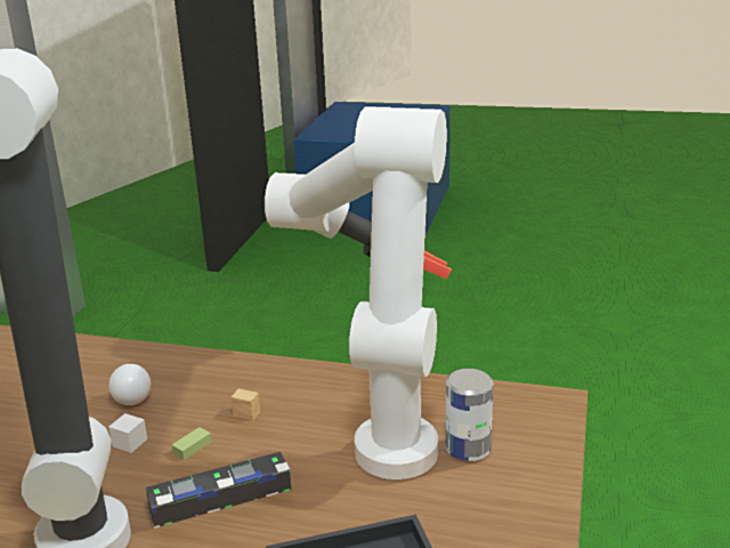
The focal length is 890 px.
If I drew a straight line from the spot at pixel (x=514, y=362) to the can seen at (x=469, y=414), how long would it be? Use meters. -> Approximately 1.53 metres
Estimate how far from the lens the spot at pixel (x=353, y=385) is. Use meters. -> Approximately 1.48 metres
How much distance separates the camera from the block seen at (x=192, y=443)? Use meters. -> Approximately 1.32 metres
